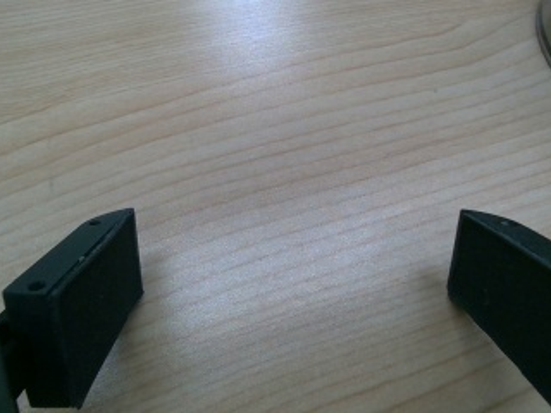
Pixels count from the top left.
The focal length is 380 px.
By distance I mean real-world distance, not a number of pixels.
pixel (x=474, y=50) ↔ pixel (x=495, y=210) distance: 71 millimetres
pixel (x=130, y=205) ↔ pixel (x=390, y=181) distance: 81 millimetres
pixel (x=364, y=23) ↔ pixel (x=241, y=157) distance: 82 millimetres
